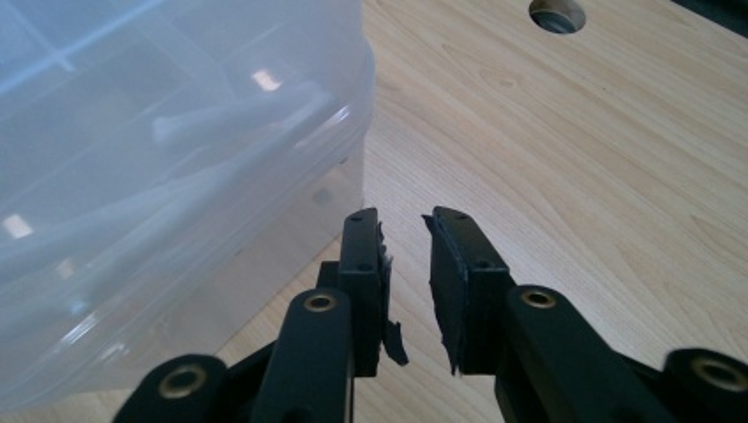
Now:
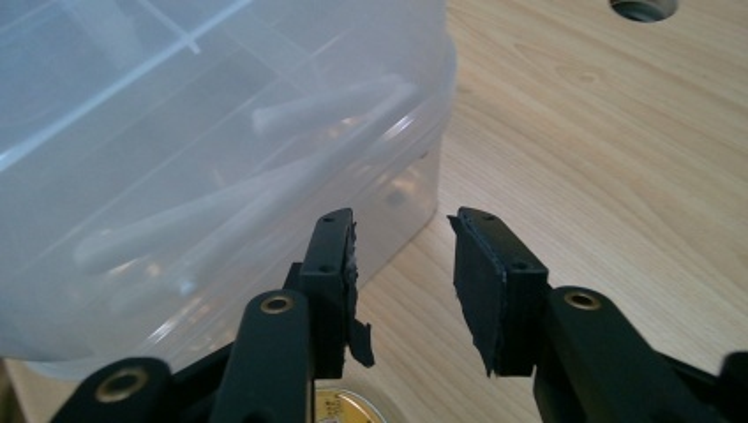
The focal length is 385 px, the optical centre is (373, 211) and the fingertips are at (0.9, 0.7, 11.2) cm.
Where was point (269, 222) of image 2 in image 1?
[179, 232]
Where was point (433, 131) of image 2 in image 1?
[354, 136]
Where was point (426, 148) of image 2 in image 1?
[347, 153]
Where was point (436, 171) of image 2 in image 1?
[361, 171]
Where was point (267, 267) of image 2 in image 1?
[177, 277]
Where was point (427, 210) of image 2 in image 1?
[353, 208]
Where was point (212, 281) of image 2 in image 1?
[117, 293]
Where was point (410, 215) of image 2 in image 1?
[337, 213]
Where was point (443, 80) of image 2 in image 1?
[362, 87]
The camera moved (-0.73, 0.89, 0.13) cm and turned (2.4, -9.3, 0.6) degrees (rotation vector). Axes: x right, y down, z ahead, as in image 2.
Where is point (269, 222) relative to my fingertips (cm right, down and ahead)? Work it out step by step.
Match in image 1: (179, 232)
Lens distortion: small
Corrected for the turn = (179, 232) rotated by (-2.4, 9.3, -0.6) degrees = (252, 248)
Parallax in y = 248 − 222 = 26 px
Pixels from centre = 248 − 211 = 37 px
Depth = (focal length × move down − pixels from centre × move ahead) ÷ parallax = (385 × 0.89 − 37 × 0.13) ÷ 26 = (342.65 − 4.81) ÷ 26 = 337.84 ÷ 26 = 13.0 cm
Right of the camera = (x − centre x) × depth ÷ focal length = (269 − 373) × 13.0 ÷ 385 = -3.5 cm
Down from the camera = (y − centre y) × depth ÷ focal length = (222 − 211) × 13.0 ÷ 385 = 0.4 cm
Offset = (right, down, depth) − fingertips = (-3.5, 0.4, 13.0) − (0.9, 0.7, 11.2) = (-4.4, -0.3, 1.8) cm
Between the fingers? no
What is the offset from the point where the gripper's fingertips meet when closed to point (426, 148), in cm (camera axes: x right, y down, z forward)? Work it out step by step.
Match in image 1: (347, 153)
Lens distortion: small
Corrected for the turn = (347, 153) rotated by (-2.4, 9.3, -0.6) degrees = (409, 169)
Parallax in y = 169 − 148 = 21 px
Pixels from centre = 169 − 211 = -42 px
Depth = (focal length × move down − pixels from centre × move ahead) ÷ parallax = (385 × 0.89 − (-42) × 0.13) ÷ 21 = (342.65 − (-5.46)) ÷ 21 = 348.11 ÷ 21 = 16.6 cm
Right of the camera = (x − centre x) × depth ÷ focal length = (426 − 373) × 16.6 ÷ 385 = 2.3 cm
Down from the camera = (y − centre y) × depth ÷ focal length = (148 − 211) × 16.6 ÷ 385 = -2.7 cm
Offset = (right, down, depth) − fingertips = (2.3, -2.7, 16.6) − (0.9, 0.7, 11.2) = (1.4, -3.4, 5.4) cm
Between the fingers? no
